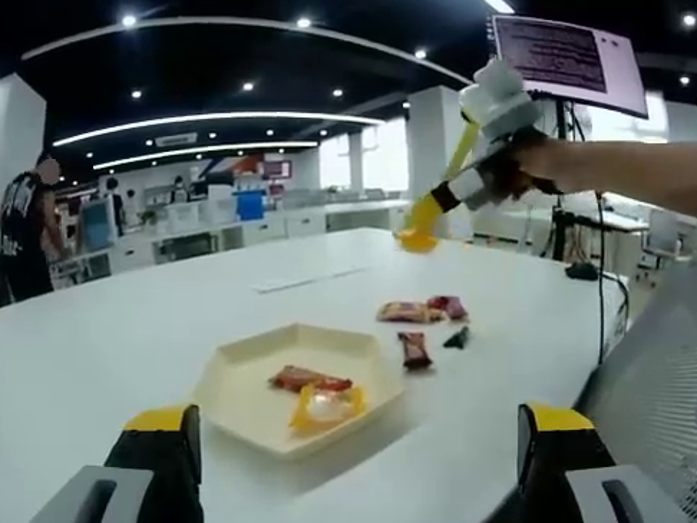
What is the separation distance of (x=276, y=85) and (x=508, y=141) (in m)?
4.511

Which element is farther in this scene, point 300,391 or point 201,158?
point 201,158

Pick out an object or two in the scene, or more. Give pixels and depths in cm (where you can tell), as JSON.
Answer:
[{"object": "stand", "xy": [561, 119], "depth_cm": 79.6}, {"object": "red packet", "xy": [309, 378], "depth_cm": 28.9}, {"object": "mesh chair", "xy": [690, 401]}, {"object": "white table", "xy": [102, 344], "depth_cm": 39.0}, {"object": "cream hexagonal tray", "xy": [245, 394], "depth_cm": 28.4}]

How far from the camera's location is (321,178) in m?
5.568

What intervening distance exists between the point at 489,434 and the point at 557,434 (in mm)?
181

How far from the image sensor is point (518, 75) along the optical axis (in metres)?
0.215

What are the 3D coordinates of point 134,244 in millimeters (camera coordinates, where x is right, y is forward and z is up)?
(-1640, 1902, 153)

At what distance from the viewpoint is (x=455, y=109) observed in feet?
12.855

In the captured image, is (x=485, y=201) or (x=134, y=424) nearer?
(x=134, y=424)

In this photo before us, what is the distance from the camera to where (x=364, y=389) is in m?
0.289

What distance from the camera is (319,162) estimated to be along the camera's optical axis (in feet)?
18.106

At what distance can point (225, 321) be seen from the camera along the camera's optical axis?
48.9cm

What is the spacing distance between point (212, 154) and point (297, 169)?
180.8cm

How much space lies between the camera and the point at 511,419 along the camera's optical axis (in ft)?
0.742

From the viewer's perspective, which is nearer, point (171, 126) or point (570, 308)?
point (570, 308)

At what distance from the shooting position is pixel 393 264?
0.797 metres

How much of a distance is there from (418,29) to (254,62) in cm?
196.7

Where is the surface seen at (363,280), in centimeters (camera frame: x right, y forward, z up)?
(3.4, 68.0, -4.2)
